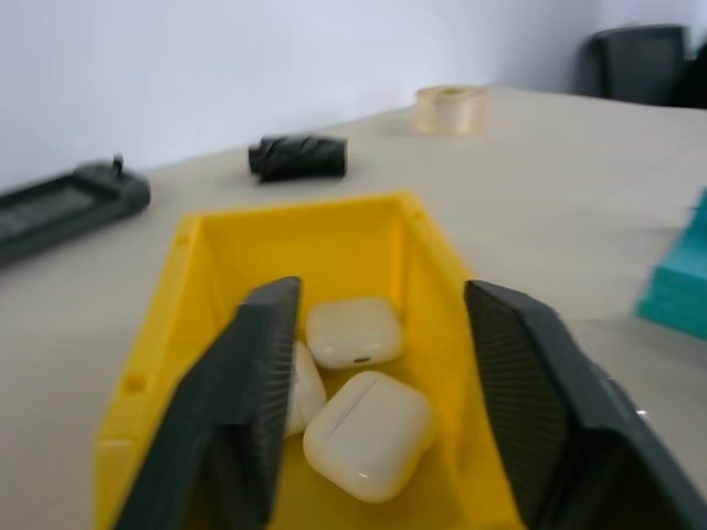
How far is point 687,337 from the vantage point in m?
0.255

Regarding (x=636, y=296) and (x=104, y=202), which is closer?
(x=636, y=296)

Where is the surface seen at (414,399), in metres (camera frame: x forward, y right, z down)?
(0.194, 0.028, 0.058)

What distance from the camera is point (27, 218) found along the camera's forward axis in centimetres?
45.8

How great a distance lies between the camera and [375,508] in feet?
0.590

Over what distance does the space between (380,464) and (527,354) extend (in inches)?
4.71

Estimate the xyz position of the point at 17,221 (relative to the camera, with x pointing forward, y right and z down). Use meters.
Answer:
(0.449, -0.348, -0.049)

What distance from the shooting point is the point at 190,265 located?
20.3 cm

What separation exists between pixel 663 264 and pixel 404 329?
16.1cm

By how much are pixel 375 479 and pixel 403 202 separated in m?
0.138

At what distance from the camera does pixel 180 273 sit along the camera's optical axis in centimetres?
19.5

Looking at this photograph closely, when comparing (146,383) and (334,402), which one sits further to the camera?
(334,402)

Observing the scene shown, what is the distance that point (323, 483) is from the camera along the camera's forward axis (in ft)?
0.619

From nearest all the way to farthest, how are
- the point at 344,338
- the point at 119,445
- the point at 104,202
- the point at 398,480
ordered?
the point at 119,445 → the point at 398,480 → the point at 344,338 → the point at 104,202

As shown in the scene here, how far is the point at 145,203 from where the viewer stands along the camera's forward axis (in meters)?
0.472

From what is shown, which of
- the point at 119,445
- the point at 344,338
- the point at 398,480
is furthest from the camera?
the point at 344,338

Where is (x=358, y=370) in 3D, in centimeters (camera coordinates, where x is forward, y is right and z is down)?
(23.7, 0.3, 5.5)

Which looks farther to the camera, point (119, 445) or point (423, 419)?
point (423, 419)

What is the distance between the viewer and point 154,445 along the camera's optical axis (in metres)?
0.061

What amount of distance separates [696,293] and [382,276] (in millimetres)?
180

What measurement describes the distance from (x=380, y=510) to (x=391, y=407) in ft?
0.135

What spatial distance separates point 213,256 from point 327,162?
0.287m

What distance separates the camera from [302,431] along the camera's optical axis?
0.201m
